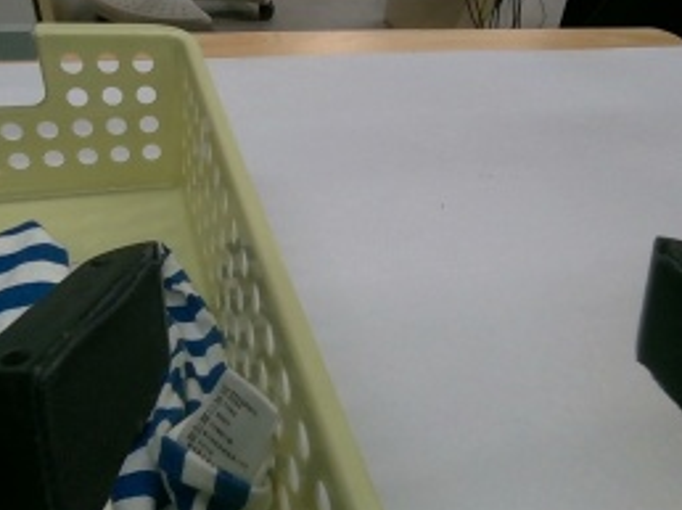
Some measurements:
Prompt: How wide is the small white care label at (233, 421) from the gripper's point of view?
Response: It measures about 2.4 centimetres.

Prompt: how far is it the basket at (109, 162) to the small white care label at (233, 421)
Response: 17.5 centimetres or so.

